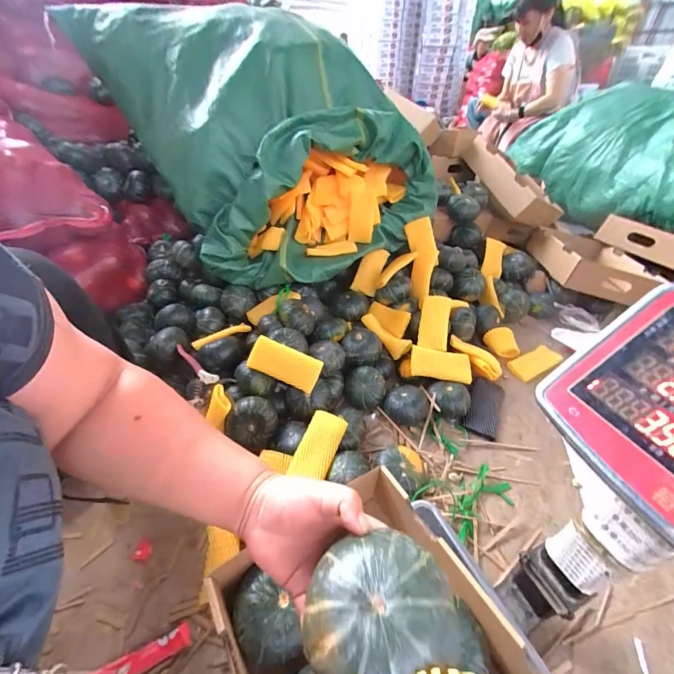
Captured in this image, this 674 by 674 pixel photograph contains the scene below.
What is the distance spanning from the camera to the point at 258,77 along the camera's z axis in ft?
2.635

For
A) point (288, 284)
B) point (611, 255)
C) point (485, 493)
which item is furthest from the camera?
point (611, 255)

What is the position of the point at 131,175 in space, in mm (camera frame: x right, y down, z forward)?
(-673, -529, 1089)

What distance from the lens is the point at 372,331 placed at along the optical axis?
824 mm

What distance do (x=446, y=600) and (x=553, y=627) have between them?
0.448m

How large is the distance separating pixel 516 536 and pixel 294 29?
119.2 centimetres

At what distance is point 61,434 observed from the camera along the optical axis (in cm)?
24.8

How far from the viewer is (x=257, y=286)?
0.910 m

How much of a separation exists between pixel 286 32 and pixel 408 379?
919 millimetres

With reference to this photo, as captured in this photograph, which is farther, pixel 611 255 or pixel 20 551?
pixel 611 255

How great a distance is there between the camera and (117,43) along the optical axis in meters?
0.805

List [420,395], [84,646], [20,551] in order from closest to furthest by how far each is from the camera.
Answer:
[20,551] → [84,646] → [420,395]

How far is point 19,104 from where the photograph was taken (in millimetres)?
1089

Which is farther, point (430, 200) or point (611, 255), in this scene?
point (611, 255)

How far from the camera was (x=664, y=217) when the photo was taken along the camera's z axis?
111.4cm

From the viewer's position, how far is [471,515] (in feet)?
1.918

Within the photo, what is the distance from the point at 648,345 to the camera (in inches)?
10.91

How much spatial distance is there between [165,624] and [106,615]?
0.093 metres

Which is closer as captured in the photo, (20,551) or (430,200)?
(20,551)

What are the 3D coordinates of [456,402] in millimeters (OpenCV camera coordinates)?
(263, 144, 730)

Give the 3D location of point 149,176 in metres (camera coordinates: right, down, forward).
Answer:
(-0.612, -0.524, 1.085)

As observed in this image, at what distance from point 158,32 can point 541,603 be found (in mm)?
1348

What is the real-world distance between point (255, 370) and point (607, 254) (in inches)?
48.69
